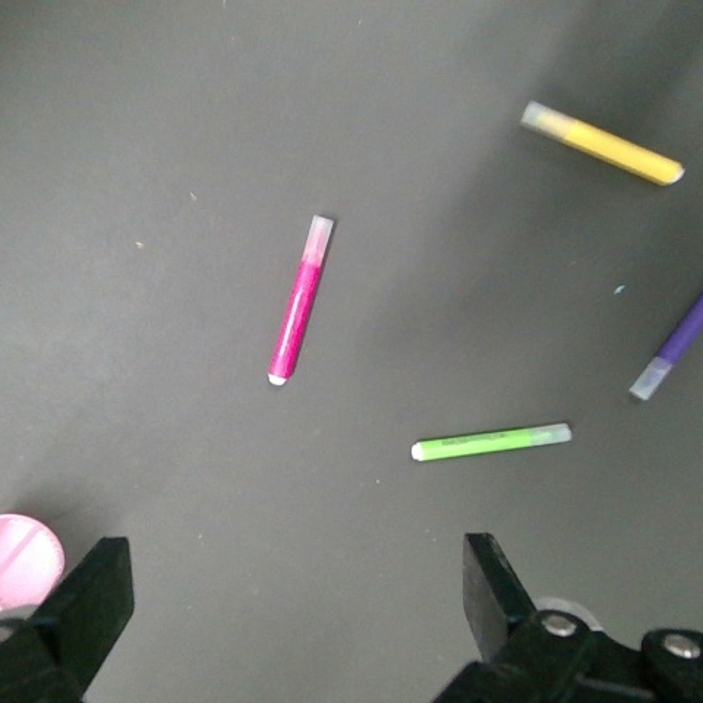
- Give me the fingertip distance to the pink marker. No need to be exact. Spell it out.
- Twelve inches.
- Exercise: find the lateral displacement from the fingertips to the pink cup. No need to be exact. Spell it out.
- Left by nine inches.
